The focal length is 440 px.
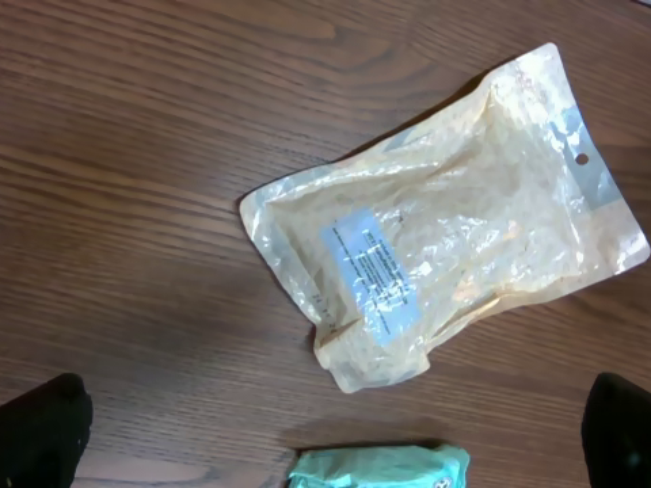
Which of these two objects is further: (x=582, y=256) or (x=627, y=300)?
(x=627, y=300)

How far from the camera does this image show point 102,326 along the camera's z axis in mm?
248

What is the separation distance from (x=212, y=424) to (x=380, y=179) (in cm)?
18.3

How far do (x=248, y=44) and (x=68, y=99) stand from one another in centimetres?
10.7

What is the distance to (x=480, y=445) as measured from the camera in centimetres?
31.6

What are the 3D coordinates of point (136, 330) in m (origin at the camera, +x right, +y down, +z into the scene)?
(-0.111, 0.050, 0.253)

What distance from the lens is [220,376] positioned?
0.875 feet

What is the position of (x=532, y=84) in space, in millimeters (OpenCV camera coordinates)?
(134, -103, 289)

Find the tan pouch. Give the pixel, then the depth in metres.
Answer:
[444, 265], 0.267 metres

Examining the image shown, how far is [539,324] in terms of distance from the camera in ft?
1.06

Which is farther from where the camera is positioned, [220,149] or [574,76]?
[574,76]

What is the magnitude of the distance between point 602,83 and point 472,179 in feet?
0.47

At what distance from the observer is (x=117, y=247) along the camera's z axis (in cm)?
24.8

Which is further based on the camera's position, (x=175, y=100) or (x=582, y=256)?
(x=582, y=256)

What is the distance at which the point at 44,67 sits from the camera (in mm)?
233

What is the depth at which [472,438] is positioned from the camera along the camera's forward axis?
314mm

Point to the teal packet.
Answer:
(379, 471)

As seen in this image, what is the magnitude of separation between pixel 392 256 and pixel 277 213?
0.239 feet

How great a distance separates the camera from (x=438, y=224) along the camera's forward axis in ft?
0.87
